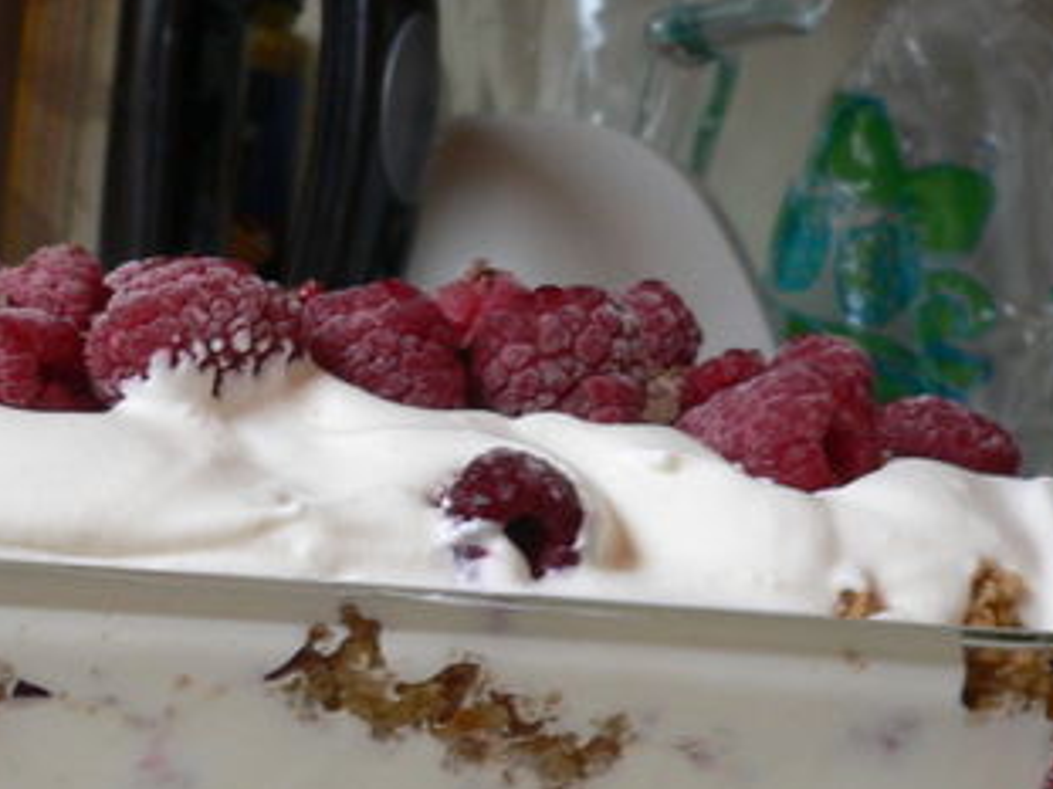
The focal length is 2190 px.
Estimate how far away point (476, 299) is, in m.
0.316
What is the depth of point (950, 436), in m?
0.300
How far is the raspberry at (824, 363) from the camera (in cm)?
31.8
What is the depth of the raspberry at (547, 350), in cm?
29.1
